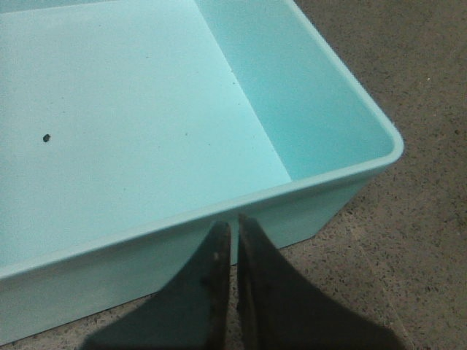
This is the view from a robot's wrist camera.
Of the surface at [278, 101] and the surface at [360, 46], the surface at [278, 101] is higher.
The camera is 22.7 cm above the floor.
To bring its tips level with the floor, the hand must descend 11.3 cm.
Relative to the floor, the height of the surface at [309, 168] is 3.6 cm.
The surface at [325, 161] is 5.5 cm above the floor.
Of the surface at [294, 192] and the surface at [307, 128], the surface at [307, 128] is lower.
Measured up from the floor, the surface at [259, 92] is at 2.8 cm.
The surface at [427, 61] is 0.0 cm above the floor.
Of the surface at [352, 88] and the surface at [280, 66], the surface at [280, 66] is lower.
